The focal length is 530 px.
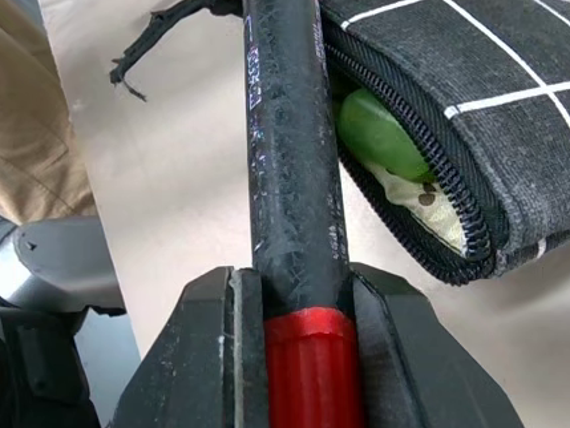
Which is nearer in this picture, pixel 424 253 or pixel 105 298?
pixel 424 253

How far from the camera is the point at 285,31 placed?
0.123 metres

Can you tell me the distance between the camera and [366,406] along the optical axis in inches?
3.07

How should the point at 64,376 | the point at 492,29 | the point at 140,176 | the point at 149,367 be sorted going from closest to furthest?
1. the point at 149,367
2. the point at 492,29
3. the point at 140,176
4. the point at 64,376

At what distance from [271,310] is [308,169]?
0.098 feet

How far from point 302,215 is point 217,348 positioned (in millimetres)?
36

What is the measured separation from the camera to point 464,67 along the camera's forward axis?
0.468 feet

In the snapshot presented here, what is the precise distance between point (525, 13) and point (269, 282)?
13.7 centimetres

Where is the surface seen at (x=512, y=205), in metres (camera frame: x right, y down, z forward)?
(0.048, -0.002, 0.118)

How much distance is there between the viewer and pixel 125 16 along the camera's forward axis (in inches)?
13.59

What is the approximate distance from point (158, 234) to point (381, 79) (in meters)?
0.146

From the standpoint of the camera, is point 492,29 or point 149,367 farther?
point 492,29

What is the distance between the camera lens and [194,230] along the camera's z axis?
247 millimetres

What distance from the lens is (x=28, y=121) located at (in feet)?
2.640

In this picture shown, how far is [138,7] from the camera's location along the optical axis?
1.130 ft

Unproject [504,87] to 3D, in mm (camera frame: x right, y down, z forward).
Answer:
(56, -33, 141)

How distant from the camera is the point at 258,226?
99 mm

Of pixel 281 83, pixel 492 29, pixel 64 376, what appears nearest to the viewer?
pixel 281 83

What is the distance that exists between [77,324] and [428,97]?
434 mm

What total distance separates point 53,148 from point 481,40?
0.827 meters

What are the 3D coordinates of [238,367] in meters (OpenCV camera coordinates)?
(-0.006, 0.019, 0.065)

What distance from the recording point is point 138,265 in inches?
9.53

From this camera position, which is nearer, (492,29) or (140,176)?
(492,29)
